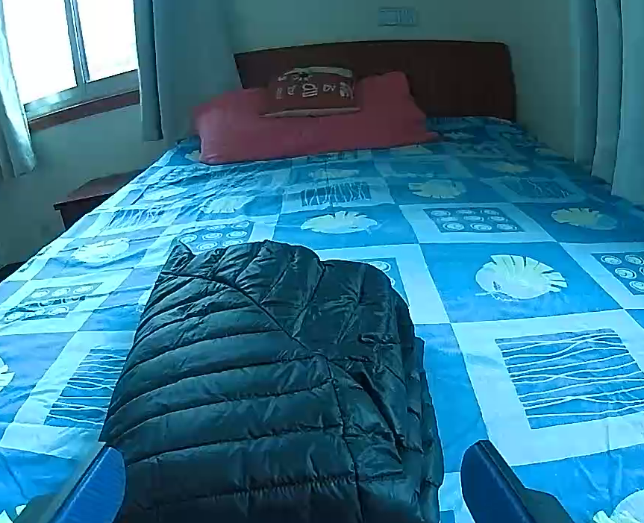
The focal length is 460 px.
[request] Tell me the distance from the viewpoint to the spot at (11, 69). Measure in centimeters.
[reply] Somewhere near 175.2 centimeters.
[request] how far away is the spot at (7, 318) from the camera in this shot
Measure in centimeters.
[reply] Approximately 62.1 centimeters.
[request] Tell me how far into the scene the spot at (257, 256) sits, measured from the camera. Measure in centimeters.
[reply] Roughly 48.4 centimeters.
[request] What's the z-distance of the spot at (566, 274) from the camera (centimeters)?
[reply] It's roughly 61.1 centimeters from the lens.
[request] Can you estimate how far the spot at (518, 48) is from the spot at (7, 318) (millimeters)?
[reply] Just about 1926 millimeters.
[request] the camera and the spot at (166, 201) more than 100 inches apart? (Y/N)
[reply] N
